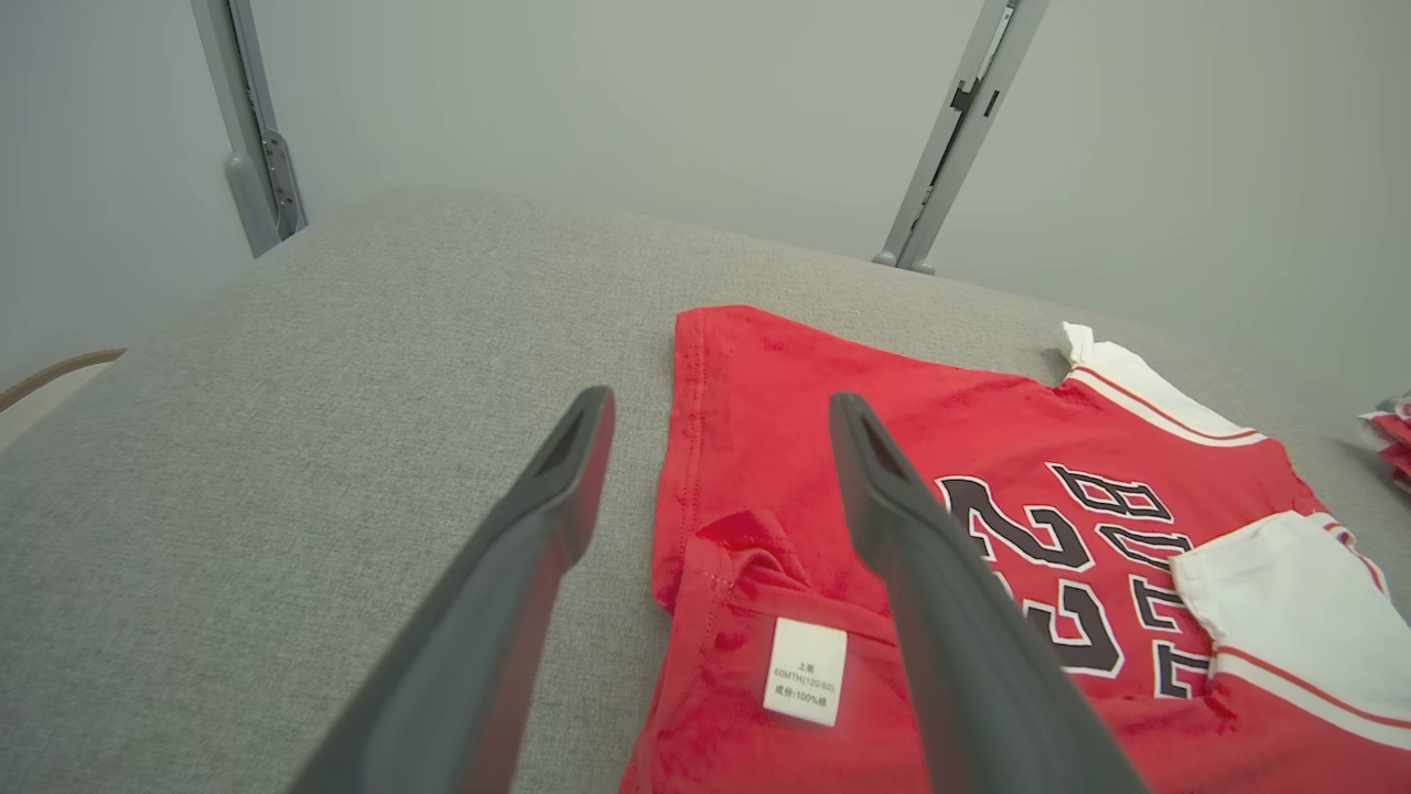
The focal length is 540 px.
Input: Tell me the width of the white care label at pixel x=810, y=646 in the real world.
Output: Something like 2.5cm.
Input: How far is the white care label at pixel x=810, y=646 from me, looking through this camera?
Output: 19.3cm.
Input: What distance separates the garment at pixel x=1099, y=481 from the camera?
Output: Close to 30.2cm.
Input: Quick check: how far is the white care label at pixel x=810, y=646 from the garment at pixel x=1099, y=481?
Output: Close to 22.0cm.
